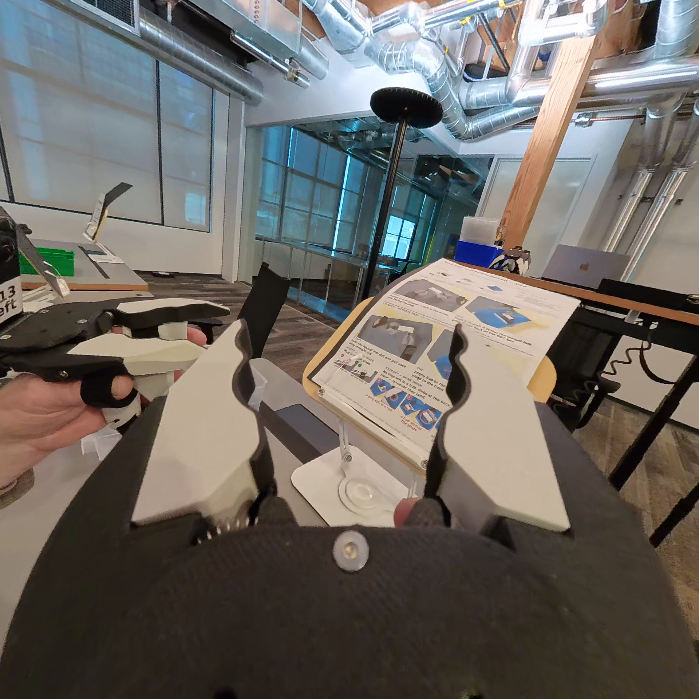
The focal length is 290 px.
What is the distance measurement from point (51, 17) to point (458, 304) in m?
5.481

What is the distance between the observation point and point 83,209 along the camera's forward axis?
12.628ft

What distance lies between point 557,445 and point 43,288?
5.835ft

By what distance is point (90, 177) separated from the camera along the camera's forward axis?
3.789 meters

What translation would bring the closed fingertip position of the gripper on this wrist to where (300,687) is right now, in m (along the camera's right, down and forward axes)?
(-0.007, 0.057, -0.116)

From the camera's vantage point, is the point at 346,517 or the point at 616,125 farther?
the point at 616,125

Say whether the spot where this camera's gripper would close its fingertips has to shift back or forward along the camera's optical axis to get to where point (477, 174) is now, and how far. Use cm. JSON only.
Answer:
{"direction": "forward", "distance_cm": 366.3}

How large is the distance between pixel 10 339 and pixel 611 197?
4.671m

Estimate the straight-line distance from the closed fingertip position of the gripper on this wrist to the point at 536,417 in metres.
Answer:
0.094

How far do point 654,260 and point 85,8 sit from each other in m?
6.206

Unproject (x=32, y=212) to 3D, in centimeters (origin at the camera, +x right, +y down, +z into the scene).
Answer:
(-380.7, -165.3, 352.7)

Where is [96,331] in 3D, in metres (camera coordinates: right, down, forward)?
(-0.206, -0.015, 0.239)

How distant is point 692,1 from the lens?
151.8 centimetres

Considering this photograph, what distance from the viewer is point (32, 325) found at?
22.2 centimetres

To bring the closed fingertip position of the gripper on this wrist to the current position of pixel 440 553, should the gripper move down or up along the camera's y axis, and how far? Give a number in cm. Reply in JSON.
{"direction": "down", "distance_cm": 4.9}

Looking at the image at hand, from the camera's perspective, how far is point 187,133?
4.308 m

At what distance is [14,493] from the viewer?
261 millimetres

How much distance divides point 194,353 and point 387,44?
11.744ft

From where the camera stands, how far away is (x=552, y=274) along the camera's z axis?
1.559m

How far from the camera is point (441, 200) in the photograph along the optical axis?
4068 millimetres

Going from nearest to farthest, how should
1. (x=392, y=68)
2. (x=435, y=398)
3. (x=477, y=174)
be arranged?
(x=435, y=398)
(x=392, y=68)
(x=477, y=174)

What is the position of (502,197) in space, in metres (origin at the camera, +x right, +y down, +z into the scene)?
(1.842, -1.824, 3.528)

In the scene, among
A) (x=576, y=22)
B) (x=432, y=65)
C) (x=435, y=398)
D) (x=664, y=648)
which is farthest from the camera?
(x=432, y=65)

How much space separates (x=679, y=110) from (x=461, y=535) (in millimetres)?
3773

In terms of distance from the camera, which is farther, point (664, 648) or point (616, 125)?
point (616, 125)

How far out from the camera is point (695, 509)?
1964mm

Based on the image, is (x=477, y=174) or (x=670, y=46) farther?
(x=477, y=174)
